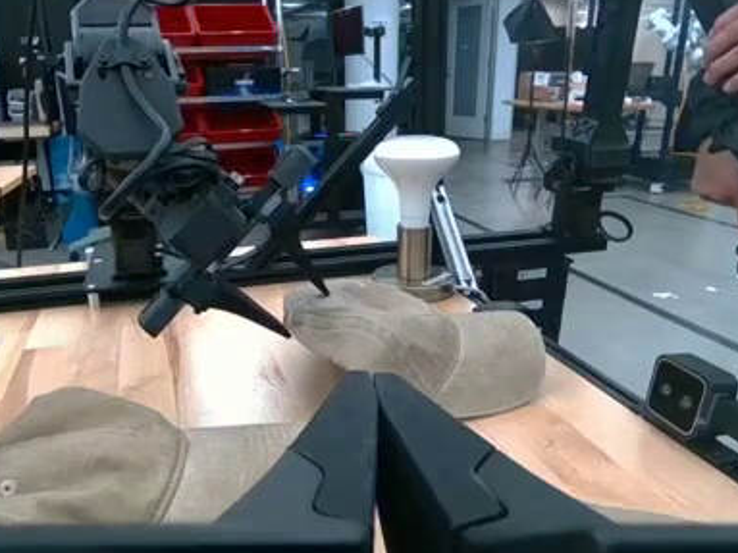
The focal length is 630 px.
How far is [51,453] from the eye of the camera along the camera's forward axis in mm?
334

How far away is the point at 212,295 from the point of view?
1.513 ft

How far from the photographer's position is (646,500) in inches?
15.17

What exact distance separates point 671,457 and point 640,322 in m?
2.871

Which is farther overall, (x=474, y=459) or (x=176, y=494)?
(x=176, y=494)

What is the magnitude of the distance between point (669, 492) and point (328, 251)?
1.758ft

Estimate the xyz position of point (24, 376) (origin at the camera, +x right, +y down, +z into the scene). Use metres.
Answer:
(-0.310, 0.090, 0.533)

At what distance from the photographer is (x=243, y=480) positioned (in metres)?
0.324

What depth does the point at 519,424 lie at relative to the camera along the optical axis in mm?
468

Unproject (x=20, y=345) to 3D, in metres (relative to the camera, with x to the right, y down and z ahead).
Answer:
(-0.351, 0.069, 0.597)

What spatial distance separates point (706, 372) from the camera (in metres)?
0.435

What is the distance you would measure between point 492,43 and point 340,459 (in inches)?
222.68

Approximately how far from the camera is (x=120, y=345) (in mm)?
594

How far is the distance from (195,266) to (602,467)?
1.014 feet

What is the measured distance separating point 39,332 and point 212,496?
395mm

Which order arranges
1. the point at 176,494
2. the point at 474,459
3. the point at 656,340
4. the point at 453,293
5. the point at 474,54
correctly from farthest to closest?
the point at 474,54, the point at 656,340, the point at 453,293, the point at 176,494, the point at 474,459

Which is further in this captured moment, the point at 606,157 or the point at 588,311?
the point at 588,311

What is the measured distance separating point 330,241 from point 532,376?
44.5cm

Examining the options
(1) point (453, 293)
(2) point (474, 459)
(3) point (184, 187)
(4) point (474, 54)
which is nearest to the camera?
(2) point (474, 459)

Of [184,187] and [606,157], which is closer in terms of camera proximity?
[184,187]

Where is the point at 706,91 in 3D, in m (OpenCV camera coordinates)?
(0.278, -0.153, 0.541)

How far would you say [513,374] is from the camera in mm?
501

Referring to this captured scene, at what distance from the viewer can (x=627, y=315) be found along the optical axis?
3.162 meters
